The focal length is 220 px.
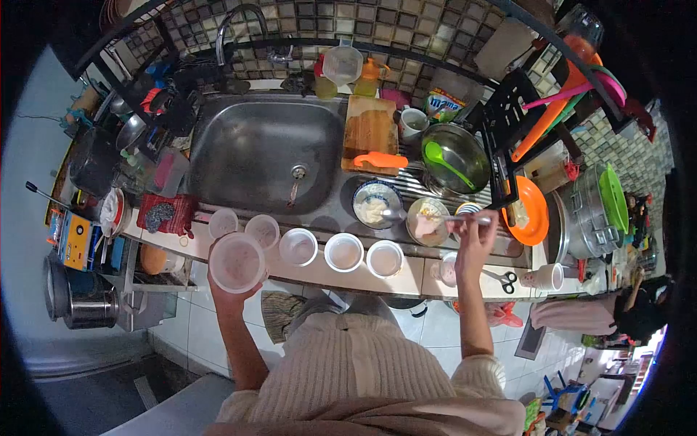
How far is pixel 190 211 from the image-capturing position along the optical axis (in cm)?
50.6

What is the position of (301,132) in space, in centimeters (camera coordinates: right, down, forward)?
(-12.6, -30.5, 69.0)

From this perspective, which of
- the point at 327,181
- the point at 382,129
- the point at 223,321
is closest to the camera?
the point at 223,321

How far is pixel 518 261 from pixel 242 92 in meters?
1.024

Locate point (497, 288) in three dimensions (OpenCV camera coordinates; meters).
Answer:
(0.423, 0.171, 0.472)

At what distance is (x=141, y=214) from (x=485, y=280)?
0.986 m

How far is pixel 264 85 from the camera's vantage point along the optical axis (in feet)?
1.973

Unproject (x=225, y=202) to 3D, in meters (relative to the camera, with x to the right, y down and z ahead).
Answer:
(-0.373, -0.074, 0.663)

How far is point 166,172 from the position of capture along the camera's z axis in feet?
1.552

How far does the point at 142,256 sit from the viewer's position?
0.944 meters

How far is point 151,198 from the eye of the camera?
1.623 feet

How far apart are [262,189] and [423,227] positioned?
486mm

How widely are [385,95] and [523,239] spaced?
618 millimetres

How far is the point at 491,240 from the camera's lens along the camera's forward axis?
292 mm

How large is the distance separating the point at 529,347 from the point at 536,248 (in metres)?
1.581

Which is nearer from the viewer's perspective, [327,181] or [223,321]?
[223,321]

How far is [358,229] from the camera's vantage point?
1.747 ft

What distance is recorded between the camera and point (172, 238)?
0.485 m

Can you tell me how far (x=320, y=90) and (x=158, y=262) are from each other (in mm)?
1318

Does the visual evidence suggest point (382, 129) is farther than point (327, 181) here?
No

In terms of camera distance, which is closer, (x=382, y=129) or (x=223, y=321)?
(x=223, y=321)

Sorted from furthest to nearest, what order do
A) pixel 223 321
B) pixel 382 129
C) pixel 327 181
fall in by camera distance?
pixel 327 181
pixel 382 129
pixel 223 321

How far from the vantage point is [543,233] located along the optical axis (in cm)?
48.9
